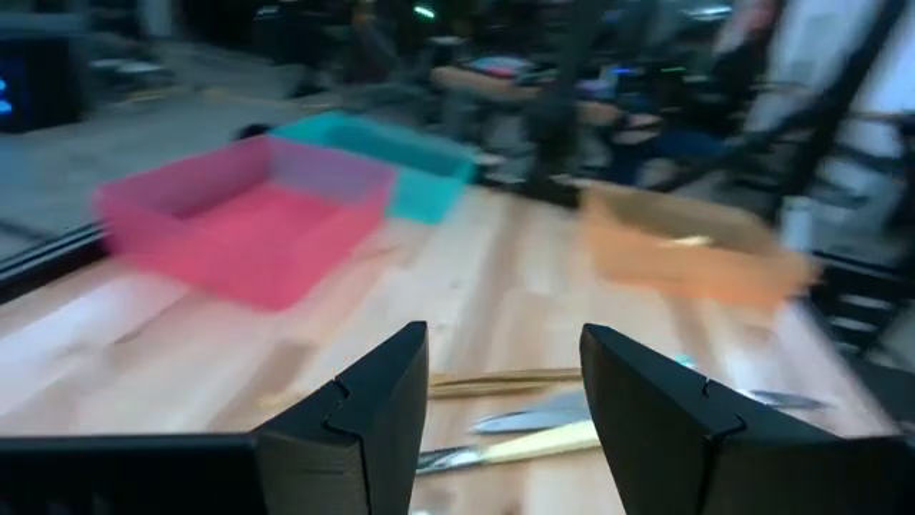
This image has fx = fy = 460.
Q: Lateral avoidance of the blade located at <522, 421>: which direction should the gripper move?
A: left
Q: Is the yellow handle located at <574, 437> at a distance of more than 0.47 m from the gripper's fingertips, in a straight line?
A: no
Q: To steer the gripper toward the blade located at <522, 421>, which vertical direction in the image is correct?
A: down
